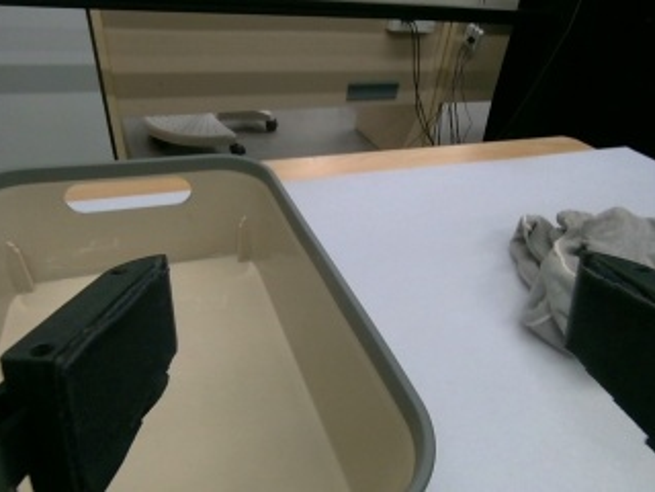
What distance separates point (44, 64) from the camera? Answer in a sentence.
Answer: Point (44, 64) sits 45.2 in from the camera.
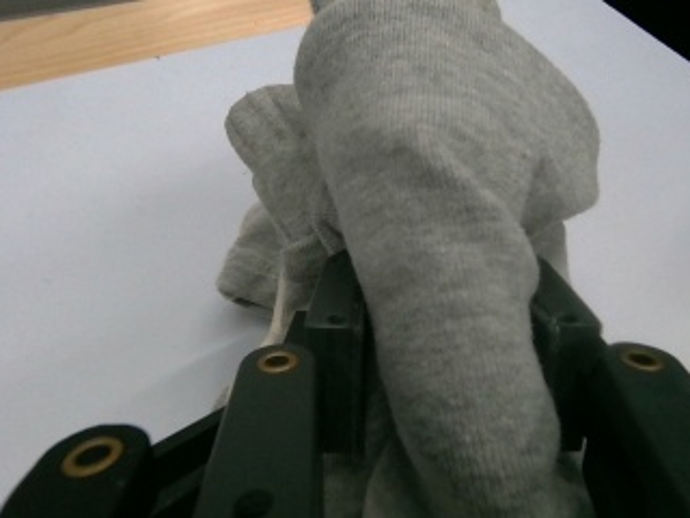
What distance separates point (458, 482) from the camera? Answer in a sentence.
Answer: Point (458, 482) sits 2.5 in from the camera.
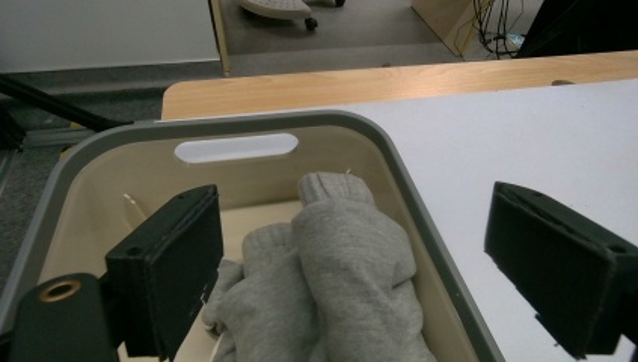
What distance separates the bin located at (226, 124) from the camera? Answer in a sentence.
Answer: The bin located at (226, 124) sits 8.2 in from the camera.
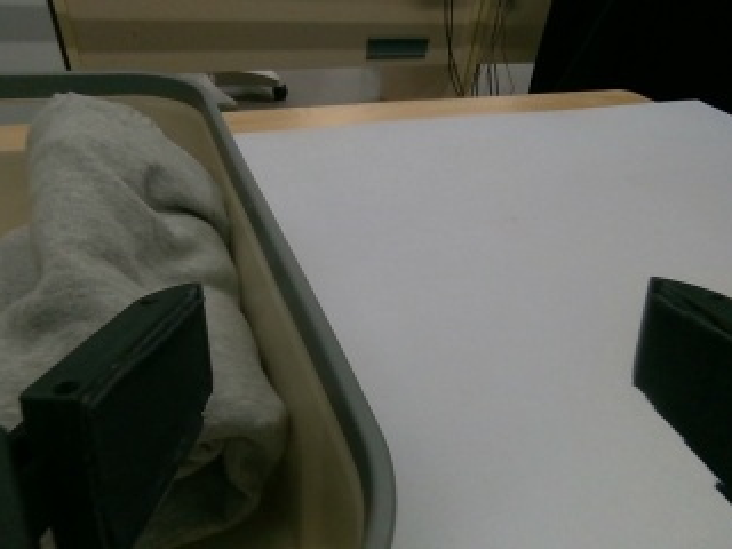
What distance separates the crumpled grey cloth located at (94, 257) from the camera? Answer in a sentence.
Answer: The crumpled grey cloth located at (94, 257) sits 5.1 in from the camera.
